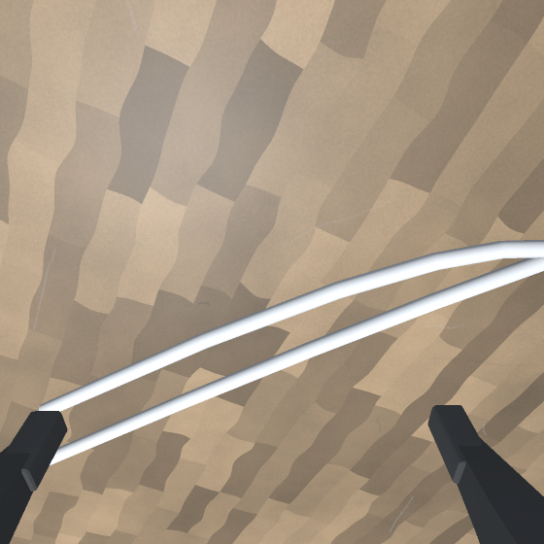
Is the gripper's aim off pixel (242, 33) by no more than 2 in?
Nope
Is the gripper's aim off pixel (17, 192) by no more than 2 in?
Nope
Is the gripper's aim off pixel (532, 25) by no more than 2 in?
Nope
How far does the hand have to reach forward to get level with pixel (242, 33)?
4.5 cm
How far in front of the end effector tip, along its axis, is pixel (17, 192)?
4.6 cm
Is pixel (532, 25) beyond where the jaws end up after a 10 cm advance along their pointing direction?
Nope
